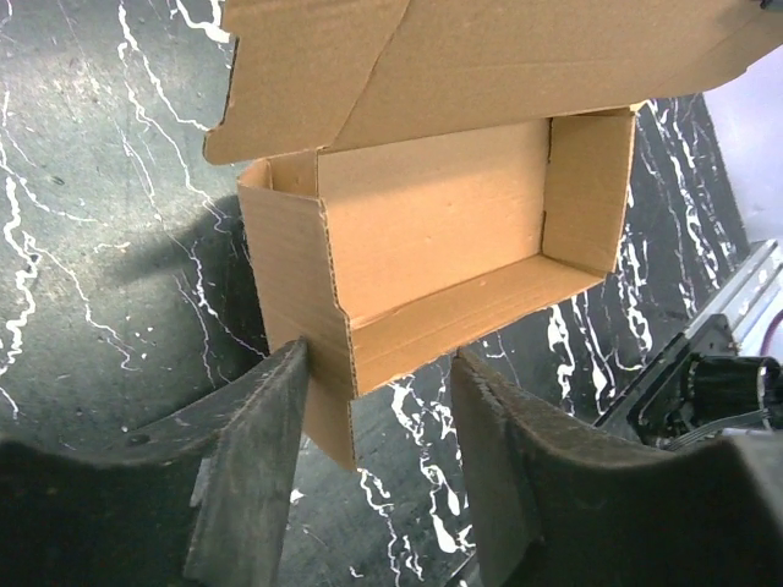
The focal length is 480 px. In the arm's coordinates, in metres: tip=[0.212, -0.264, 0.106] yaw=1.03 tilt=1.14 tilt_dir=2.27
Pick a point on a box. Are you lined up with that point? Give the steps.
Box: pixel (433, 186)
Spot straight below the gripper: (266, 363)
Error right in the image ≈ 0.069 m
Error up in the image ≈ 0.089 m
Image right, in the arm's axes = (cos(yaw), sin(yaw)) = (cos(1.03), sin(1.03)) = (0.515, 0.857)
Image up, in the arm's axes = (-sin(yaw), cos(yaw)) = (-0.857, 0.515)
Move = error right × image right + error up × image up = 0.069 × (0.515, 0.857) + 0.089 × (-0.857, 0.515) = (-0.041, 0.105) m
New position = tip + move = (0.212, -0.264) + (-0.041, 0.105) = (0.171, -0.159) m
Length of the move = √((-0.041)² + 0.105²) = 0.113 m
Lined up (within 0.02 m)? 0.113 ≥ 0.02, so no
